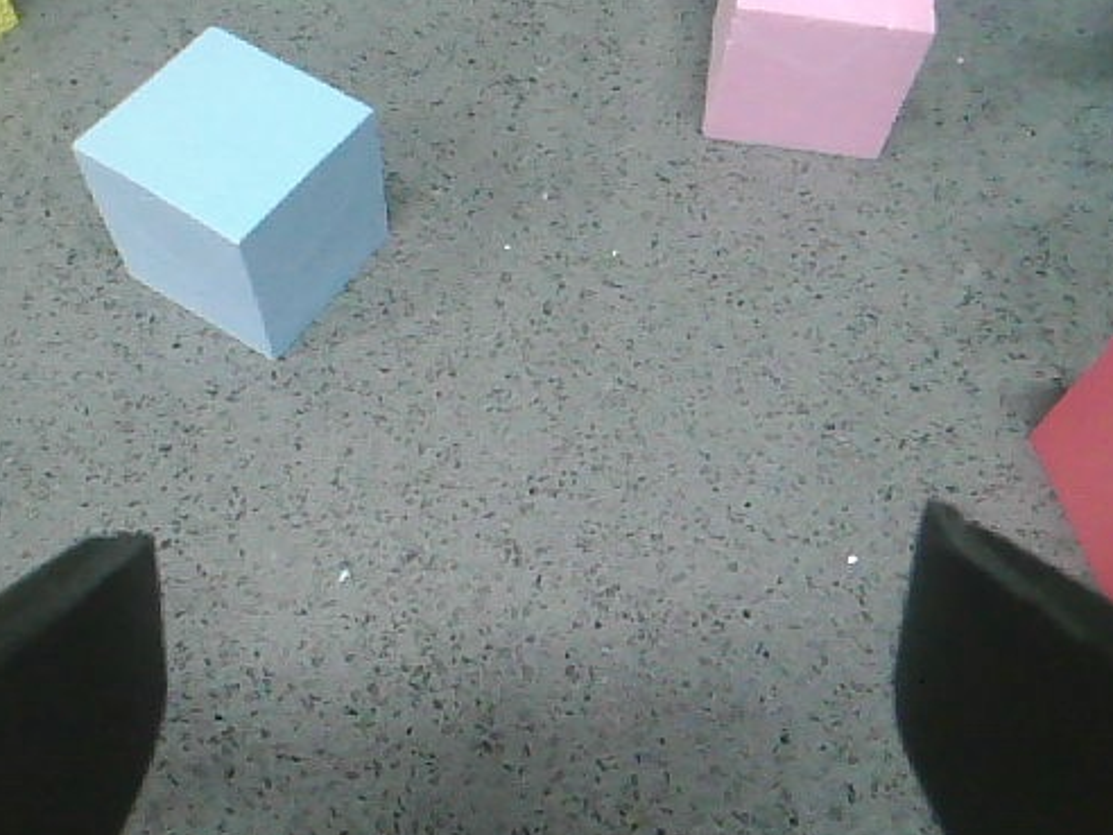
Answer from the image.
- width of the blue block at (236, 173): 8 centimetres
